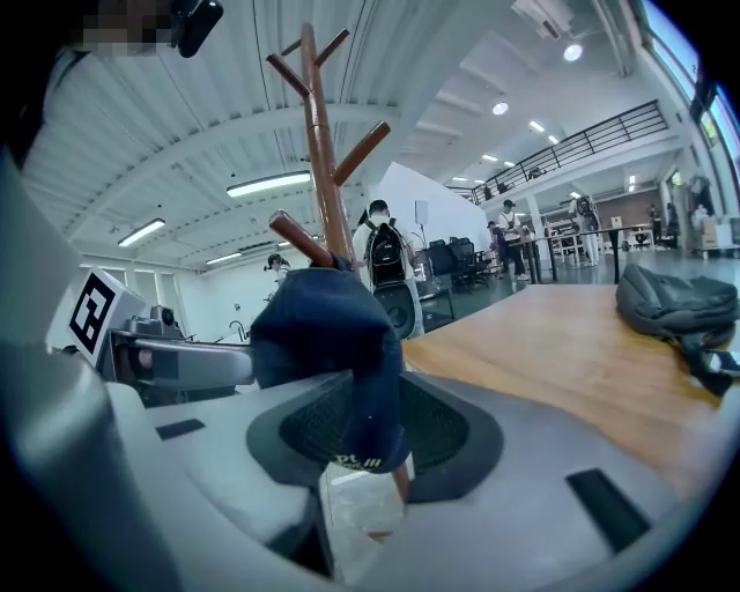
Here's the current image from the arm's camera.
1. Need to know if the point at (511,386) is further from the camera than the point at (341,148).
no
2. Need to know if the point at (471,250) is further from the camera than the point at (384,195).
yes
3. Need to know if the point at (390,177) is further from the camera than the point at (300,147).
yes
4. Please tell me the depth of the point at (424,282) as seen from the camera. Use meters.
1.70 metres
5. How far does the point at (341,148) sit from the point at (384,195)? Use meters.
1.21 metres
